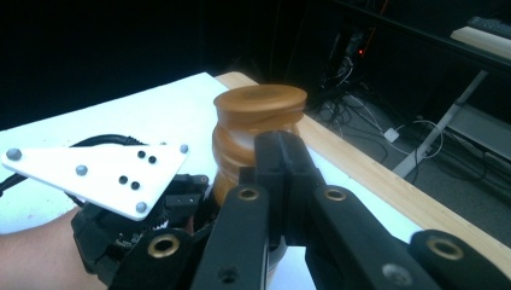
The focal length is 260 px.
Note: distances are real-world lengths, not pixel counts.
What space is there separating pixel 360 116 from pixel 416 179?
1.813 ft

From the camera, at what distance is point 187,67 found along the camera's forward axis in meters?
1.283

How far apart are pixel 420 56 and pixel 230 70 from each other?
105.9 cm

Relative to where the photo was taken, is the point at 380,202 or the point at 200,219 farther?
the point at 380,202

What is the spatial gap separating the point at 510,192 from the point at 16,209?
204.3 cm

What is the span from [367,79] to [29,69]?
6.027 feet

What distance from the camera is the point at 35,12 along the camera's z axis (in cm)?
76.5

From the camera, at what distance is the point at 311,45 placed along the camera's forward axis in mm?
1412

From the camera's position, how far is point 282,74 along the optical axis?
1553mm

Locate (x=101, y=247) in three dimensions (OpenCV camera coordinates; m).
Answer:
(-0.084, 0.056, 0.142)

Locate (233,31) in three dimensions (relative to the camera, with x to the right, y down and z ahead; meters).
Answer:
(-0.115, -0.593, 1.378)

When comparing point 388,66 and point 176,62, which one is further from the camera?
point 388,66

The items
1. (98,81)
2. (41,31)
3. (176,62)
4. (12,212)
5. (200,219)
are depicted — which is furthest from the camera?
(176,62)

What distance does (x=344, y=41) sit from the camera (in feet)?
5.397

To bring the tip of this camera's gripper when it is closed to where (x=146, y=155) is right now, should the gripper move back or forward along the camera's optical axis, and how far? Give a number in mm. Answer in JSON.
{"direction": "forward", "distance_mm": 45}

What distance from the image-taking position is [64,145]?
0.396m

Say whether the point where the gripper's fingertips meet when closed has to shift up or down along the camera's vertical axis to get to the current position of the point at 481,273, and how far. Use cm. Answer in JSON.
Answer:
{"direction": "down", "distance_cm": 1.8}

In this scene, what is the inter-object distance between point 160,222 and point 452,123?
1.626 metres

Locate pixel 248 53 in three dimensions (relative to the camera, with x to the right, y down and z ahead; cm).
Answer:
(-3.4, -50.6, 145.9)

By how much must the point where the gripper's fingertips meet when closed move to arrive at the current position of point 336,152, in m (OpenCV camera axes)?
(0.144, 0.009, 0.378)

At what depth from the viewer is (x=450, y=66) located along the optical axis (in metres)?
1.313

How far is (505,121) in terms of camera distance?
1.233 metres

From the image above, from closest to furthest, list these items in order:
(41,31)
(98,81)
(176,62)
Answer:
(41,31)
(98,81)
(176,62)

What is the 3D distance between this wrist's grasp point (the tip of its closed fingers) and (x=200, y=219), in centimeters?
10.3

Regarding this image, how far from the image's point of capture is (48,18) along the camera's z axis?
79.3 centimetres

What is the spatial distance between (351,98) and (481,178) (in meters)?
0.908
